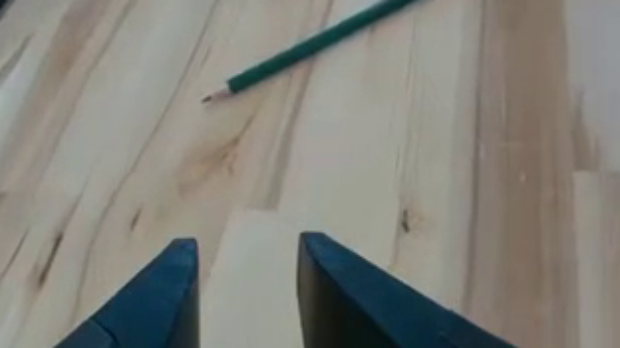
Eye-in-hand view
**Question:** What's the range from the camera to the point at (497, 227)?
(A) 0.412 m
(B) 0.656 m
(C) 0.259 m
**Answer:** (C)

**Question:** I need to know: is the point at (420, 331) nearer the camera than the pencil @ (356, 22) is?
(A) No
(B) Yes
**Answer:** (B)

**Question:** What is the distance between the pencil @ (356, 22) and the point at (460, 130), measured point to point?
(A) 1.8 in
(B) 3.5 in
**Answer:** (B)

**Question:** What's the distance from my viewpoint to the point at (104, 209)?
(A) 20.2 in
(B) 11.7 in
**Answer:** (B)

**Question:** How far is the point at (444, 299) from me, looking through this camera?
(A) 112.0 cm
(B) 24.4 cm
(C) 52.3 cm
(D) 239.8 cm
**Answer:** (B)

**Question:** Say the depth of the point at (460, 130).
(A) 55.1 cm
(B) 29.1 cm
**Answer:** (B)

